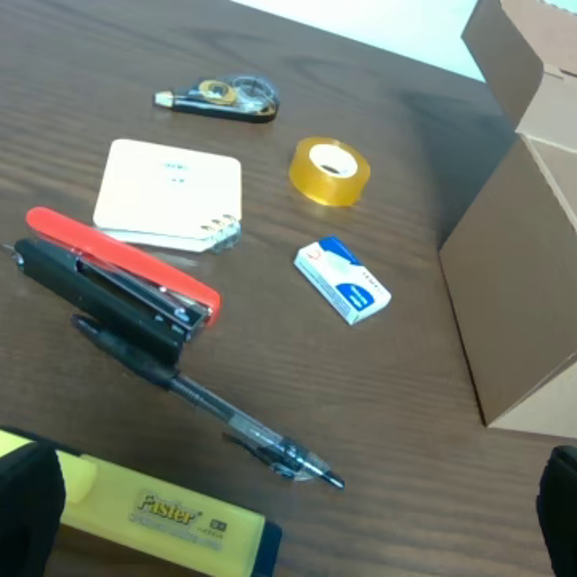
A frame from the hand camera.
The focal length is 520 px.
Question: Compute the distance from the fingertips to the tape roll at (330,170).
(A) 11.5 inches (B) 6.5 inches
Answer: A

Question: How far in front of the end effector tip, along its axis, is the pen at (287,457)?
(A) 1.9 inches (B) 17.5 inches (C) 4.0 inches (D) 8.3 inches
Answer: C

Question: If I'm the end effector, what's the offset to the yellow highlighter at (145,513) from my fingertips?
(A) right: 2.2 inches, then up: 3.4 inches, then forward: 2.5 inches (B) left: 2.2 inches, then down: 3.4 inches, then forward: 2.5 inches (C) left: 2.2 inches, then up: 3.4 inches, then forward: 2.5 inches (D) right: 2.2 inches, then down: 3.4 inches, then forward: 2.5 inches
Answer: B

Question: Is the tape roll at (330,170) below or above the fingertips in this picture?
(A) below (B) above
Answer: B

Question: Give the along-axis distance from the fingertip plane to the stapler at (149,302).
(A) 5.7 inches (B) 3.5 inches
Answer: A

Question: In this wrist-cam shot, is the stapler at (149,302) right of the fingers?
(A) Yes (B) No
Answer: B

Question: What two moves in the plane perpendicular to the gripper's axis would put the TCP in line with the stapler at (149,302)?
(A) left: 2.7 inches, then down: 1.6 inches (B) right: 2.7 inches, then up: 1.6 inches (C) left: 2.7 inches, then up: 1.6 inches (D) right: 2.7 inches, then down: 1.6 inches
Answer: A

